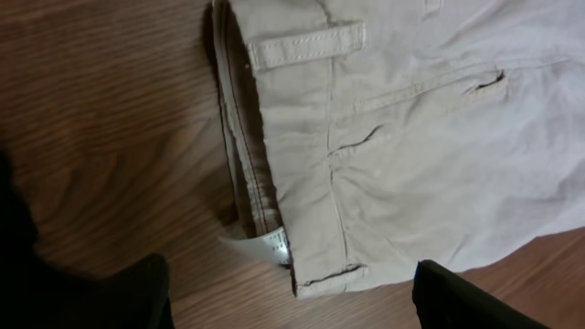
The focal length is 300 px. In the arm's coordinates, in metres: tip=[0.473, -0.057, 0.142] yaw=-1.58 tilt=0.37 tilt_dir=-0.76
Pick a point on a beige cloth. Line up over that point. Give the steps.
Beige cloth: pixel (419, 91)
Where the gripper would land: (247, 177)
Error right in the image ≈ 0.115 m
Error up in the image ≈ 0.064 m
Image right, in the arm's axes = (cos(yaw), sin(yaw)) = (cos(-1.58), sin(-1.58)) = (-0.009, -1.000)
Image up, in the arm's axes = (-sin(yaw), cos(yaw)) = (1.000, -0.009)
Move = error right × image right + error up × image up = 0.115 × (-0.009, -1.000) + 0.064 × (1.000, -0.009) = (0.063, -0.116) m
Goal = tip + move = (0.473, -0.057) + (0.063, -0.116) = (0.536, -0.173) m
Length of the move = √(0.063² + (-0.116)²) = 0.132 m
Lined up before moving (within 0.02 m)? 0.132 ≥ 0.02, so no
